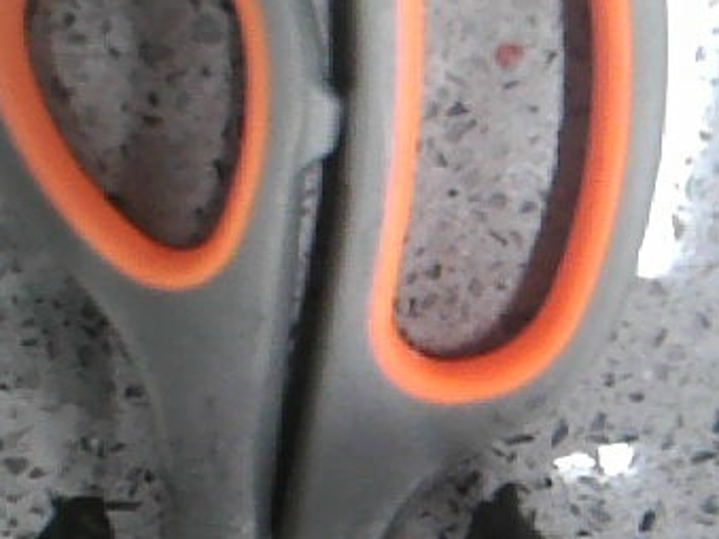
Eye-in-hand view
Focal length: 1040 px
Tell me how far it is between the spot at 353,100 and the spot at 705,527. Give it in centimeters.

Roughly 7 centimeters.

Kindly provide the distance between the spot at 361,266 and the spot at 64,236. Give it in centimeters.

Roughly 3 centimeters.

Distance from the spot at 363,351 to the spot at 109,240 (centimeters)?

Roughly 3 centimeters.

